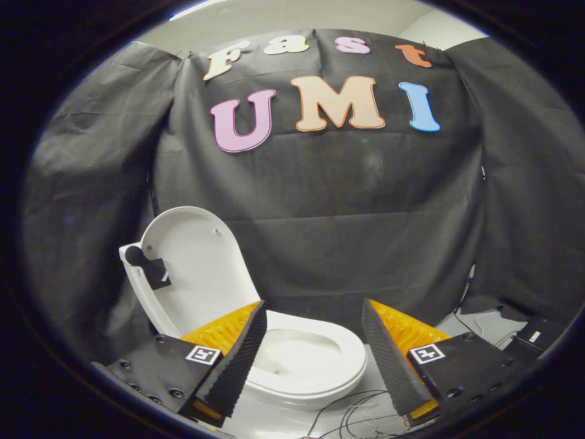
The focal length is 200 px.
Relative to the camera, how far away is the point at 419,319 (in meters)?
0.677

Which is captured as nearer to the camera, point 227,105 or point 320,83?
point 320,83

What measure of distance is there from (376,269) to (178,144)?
1124 mm

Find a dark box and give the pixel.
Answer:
(534, 339)

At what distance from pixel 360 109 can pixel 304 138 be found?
0.264 metres

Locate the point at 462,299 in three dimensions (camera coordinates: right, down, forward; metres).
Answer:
(0.904, 0.500, 0.702)

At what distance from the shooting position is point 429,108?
614 mm

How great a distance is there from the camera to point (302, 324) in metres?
0.477

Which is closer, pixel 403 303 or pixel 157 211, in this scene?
pixel 403 303

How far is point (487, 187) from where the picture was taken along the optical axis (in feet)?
2.147

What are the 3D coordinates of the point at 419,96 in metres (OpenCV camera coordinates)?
(0.550, -0.674, 0.605)

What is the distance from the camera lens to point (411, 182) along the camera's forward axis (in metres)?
0.703

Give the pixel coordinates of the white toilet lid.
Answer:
[193, 268]

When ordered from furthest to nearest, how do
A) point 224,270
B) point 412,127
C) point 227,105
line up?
point 227,105 → point 412,127 → point 224,270

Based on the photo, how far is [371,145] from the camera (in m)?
0.685

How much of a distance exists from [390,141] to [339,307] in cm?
83.0

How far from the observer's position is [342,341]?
0.380 metres

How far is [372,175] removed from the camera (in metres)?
0.713

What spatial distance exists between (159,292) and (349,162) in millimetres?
771
